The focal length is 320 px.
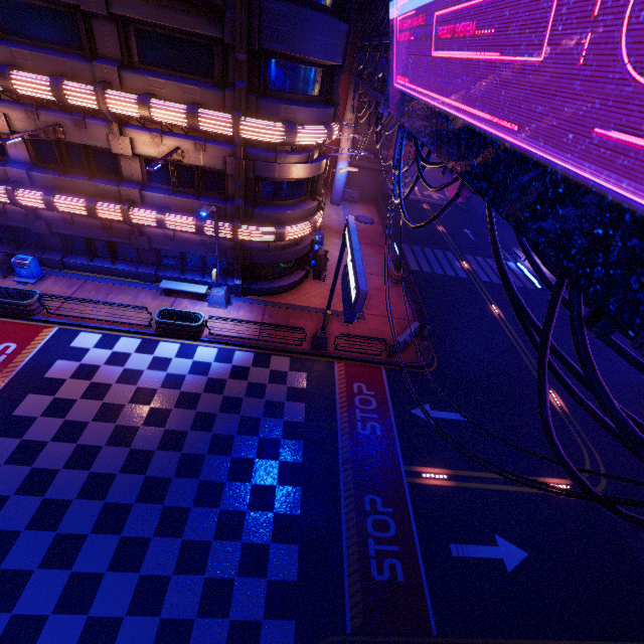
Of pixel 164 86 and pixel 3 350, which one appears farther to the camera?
pixel 3 350

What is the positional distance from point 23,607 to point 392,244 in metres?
29.0

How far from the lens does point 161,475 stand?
446 inches

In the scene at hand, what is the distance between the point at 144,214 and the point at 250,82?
766cm

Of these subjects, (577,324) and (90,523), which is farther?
(90,523)

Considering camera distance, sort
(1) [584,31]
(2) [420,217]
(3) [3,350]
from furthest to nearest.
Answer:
(2) [420,217]
(3) [3,350]
(1) [584,31]

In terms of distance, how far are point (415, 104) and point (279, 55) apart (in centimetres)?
764

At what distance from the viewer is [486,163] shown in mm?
5000

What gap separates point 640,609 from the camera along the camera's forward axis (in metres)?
10.9

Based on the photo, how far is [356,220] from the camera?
104 feet

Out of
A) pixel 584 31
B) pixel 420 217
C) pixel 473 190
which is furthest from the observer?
pixel 420 217

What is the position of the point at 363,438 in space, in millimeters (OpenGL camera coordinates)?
(1800, -5011, -13883)

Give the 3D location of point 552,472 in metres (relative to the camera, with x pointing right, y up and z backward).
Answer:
(10.24, -6.67, -14.27)

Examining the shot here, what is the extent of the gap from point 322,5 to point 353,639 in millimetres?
21642

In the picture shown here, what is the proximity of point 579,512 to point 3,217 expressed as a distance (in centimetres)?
2992

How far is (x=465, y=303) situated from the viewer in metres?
23.9

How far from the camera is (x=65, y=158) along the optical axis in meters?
15.2

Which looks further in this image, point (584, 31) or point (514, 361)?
point (514, 361)

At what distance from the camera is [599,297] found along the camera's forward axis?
3043mm

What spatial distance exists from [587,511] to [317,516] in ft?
36.8

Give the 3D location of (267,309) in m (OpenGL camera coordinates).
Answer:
(-3.23, 0.74, -18.97)

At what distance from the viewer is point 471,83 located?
17.1 feet

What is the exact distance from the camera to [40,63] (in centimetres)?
1251
